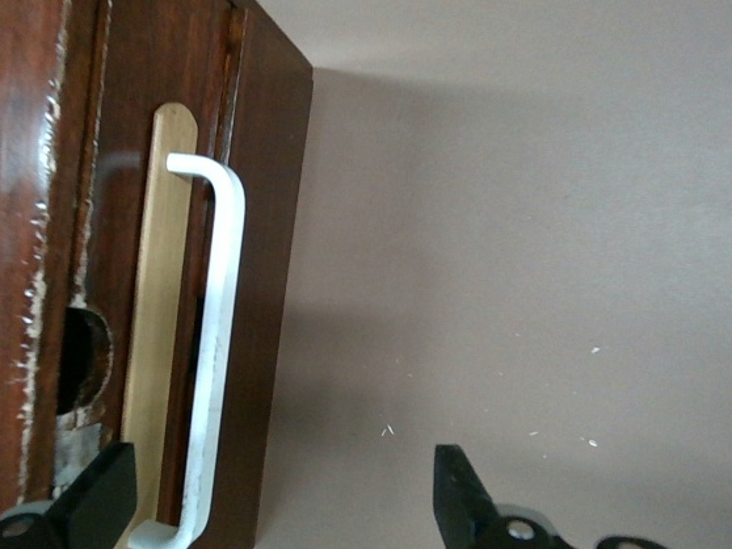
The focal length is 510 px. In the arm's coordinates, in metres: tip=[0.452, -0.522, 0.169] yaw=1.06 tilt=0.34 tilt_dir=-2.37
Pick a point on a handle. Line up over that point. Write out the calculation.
Handle: pixel (156, 539)
Going straight down, the gripper lands at: (387, 373)
Gap right in the picture ~ -0.068 m
Gap up in the picture ~ -0.044 m
Picture right, in the arm's axes = (cos(yaw), sin(yaw)) = (cos(1.06), sin(1.06)) = (0.489, 0.872)
Picture up, in the arm's axes = (-sin(yaw), cos(yaw)) = (-0.872, 0.489)
Move = gap right * picture right + gap up * picture up = -0.068 * (0.489, 0.872) + (-0.044) * (-0.872, 0.489) = (0.005, -0.081) m
Goal = tip + move = (0.452, -0.522) + (0.005, -0.081) = (0.457, -0.603) m
Length of the move = sqrt(0.005**2 + (-0.081)**2) = 0.081 m
Already lined up (within 0.02 m)? 0.081 >= 0.02, so no
